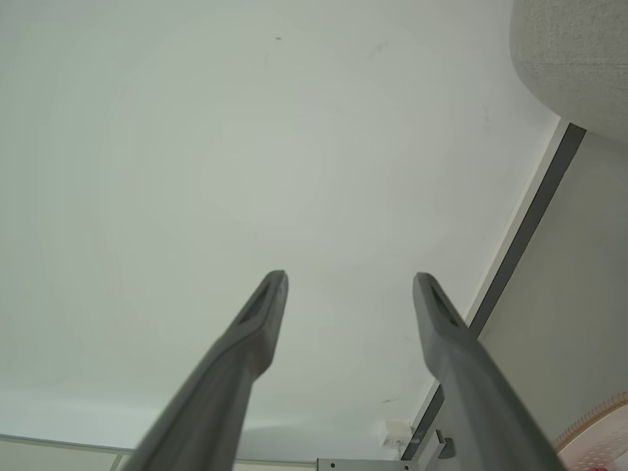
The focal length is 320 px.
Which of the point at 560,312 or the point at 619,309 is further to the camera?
the point at 560,312

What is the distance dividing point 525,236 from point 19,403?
1.433 meters

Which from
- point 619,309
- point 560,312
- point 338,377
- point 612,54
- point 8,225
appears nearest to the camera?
point 612,54

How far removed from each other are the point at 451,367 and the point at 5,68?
79.8cm

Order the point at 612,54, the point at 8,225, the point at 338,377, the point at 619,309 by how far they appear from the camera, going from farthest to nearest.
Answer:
1. the point at 338,377
2. the point at 8,225
3. the point at 619,309
4. the point at 612,54

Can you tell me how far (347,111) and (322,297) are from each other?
41.7cm

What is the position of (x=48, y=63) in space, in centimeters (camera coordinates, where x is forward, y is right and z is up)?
(57.2, -42.9, 27.9)

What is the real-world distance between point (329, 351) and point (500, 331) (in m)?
0.446

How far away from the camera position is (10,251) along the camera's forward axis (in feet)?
2.401

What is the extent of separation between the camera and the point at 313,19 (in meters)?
0.524

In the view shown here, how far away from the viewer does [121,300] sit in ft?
2.603

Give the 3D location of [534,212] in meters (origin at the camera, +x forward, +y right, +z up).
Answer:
(0.635, 0.471, 0.052)

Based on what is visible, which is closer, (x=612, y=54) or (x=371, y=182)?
(x=612, y=54)

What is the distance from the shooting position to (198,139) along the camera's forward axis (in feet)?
2.032

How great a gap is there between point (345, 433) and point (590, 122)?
3.595ft

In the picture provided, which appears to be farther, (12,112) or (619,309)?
(12,112)

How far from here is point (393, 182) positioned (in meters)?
0.634

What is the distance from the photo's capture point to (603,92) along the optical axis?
0.716 feet

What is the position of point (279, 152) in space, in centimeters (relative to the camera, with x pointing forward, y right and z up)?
(62.1, -6.3, 15.4)

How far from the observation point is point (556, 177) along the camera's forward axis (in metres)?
0.601

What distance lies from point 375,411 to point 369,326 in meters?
0.371

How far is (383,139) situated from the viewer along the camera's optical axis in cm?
59.8

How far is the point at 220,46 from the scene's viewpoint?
0.551m
